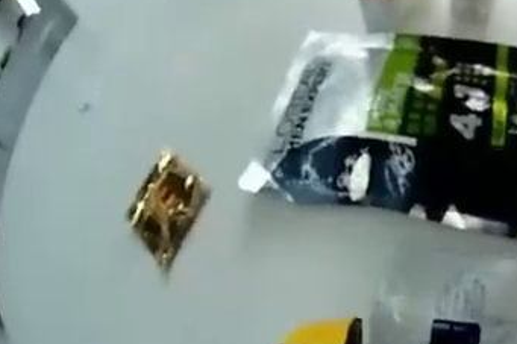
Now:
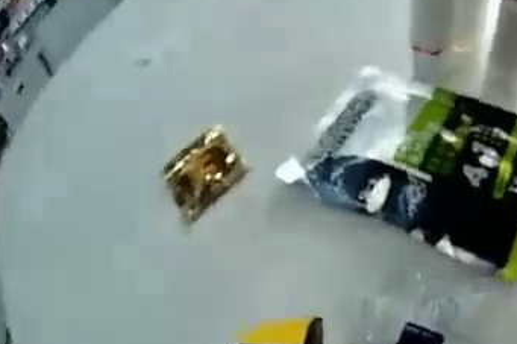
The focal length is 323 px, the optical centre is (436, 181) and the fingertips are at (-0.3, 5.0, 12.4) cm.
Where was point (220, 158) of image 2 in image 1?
[178, 185]
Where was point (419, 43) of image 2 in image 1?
out of view
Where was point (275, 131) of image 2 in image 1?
[229, 138]
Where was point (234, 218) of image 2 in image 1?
[209, 248]
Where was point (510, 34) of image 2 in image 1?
out of view
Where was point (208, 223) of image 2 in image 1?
[184, 262]
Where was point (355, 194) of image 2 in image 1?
[333, 183]
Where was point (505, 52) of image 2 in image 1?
out of view
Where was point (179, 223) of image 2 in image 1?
[156, 271]
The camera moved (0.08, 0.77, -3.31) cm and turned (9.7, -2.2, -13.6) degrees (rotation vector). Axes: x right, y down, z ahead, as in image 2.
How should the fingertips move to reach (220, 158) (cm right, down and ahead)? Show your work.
Match in image 1: (178, 185)
Lens distortion: too large to triangulate
Depth by eye ≈ 19.7 cm
Right of the camera ≈ -15.9 cm
Down from the camera ≈ -1.7 cm
From the fingertips = (right, down, depth) - fingertips = (-15.9, -1.7, 19.7) - (-0.3, 5.0, 12.4) = (-15.6, -6.7, 7.3) cm
Between the fingers? no
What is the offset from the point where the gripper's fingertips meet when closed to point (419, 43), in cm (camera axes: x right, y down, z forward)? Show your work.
Match in image 1: out of view, so can't triangulate
Depth by eye ≈ 21.0 cm
Right of the camera ≈ -1.2 cm
Down from the camera ≈ -9.6 cm
From the fingertips = (right, down, depth) - fingertips = (-1.2, -9.6, 21.0) - (-0.3, 5.0, 12.4) = (-0.9, -14.6, 8.6) cm
Between the fingers? no
